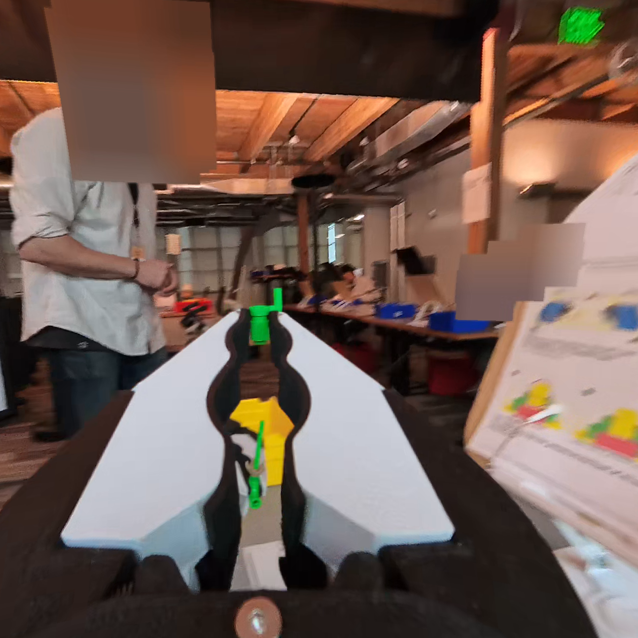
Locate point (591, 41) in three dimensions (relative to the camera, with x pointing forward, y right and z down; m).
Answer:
(3.780, 2.153, -2.219)

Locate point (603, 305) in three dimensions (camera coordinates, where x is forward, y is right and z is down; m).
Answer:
(0.433, 0.270, -0.008)

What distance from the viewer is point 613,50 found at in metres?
3.998

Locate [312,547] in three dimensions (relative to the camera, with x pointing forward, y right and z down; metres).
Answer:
(0.071, -0.002, 0.043)

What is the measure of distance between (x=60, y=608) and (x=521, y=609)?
64 millimetres

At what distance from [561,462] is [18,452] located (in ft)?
10.219

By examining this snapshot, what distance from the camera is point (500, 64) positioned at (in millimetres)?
3581

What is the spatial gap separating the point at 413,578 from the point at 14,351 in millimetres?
3458

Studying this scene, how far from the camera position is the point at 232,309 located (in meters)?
3.129

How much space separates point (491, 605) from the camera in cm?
5.6

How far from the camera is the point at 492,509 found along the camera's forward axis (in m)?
0.071

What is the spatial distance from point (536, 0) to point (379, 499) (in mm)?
4646

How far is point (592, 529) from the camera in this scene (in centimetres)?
35.3

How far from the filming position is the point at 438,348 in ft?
8.645

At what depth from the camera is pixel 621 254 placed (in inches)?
17.25

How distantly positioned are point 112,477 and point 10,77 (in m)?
3.341

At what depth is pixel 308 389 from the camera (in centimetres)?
9.5
